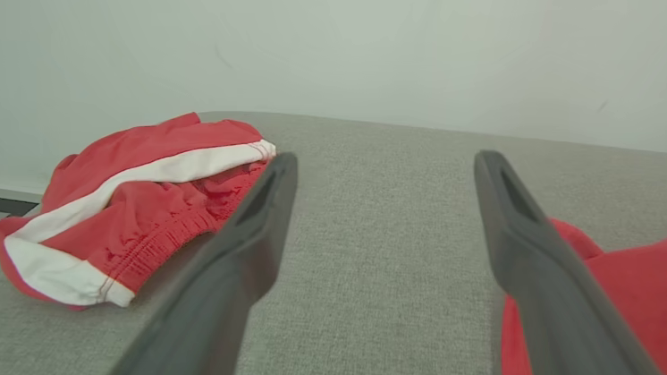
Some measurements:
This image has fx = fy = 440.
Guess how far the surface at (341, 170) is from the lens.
390 millimetres

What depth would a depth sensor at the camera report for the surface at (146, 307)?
268 millimetres

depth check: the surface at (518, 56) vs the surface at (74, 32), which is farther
the surface at (74, 32)

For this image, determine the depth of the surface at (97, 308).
272 millimetres

